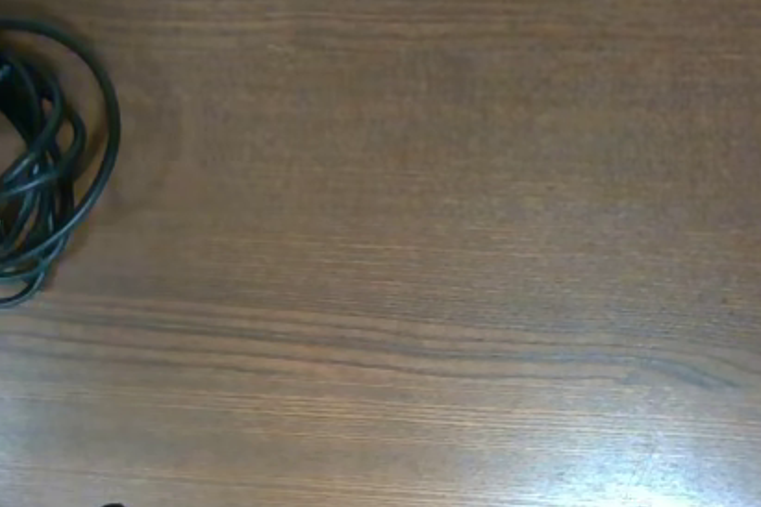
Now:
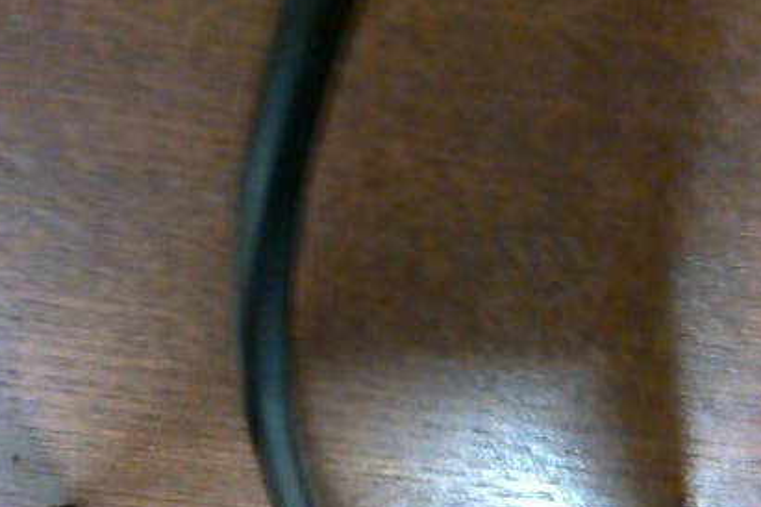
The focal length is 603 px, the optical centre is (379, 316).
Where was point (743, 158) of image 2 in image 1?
[530, 103]
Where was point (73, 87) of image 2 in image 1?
[367, 100]
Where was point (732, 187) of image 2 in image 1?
[530, 110]
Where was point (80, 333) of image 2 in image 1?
[362, 165]
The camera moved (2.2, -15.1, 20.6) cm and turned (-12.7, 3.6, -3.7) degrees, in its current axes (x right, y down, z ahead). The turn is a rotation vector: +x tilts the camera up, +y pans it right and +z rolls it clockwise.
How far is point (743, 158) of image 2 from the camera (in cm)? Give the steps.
Same point in image 1: (530, 103)
Lens distortion: small
Without the rotation = (530, 103) rotated by (12.7, -3.6, 3.7) degrees = (524, -48)
Parallax in x = 524 - 743 = -219 px
Pixels from centre = 524 - 379 = 145 px
Depth = (focal length * move right - pixels from centre * move ahead) / parallax = (603 * 2.2 - 145 * 20.6) / (-219) = (1326.6 - 2987) / (-219) = -1660.4 / (-219) = 7.6 cm
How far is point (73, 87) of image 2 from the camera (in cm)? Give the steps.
Same point in image 1: (367, 100)
Lens distortion: small
Without the rotation = (367, 100) rotated by (12.7, -3.6, 3.7) degrees = (346, -69)
Parallax in x = 346 - 73 = 273 px
Pixels from centre = 346 - 379 = -33 px
Depth = (focal length * move right - pixels from centre * move ahead) / parallax = (603 * 2.2 - (-33) * 20.6) / 273 = (1326.6 - (-679.8)) / 273 = 2006.4 / 273 = 7.3 cm
